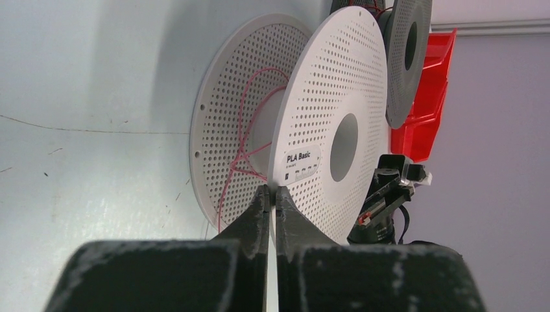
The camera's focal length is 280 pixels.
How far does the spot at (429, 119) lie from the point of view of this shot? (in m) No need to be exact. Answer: 0.55 metres
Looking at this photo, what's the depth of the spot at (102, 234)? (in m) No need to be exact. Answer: 0.14 metres
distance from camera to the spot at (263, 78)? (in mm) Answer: 218 millimetres
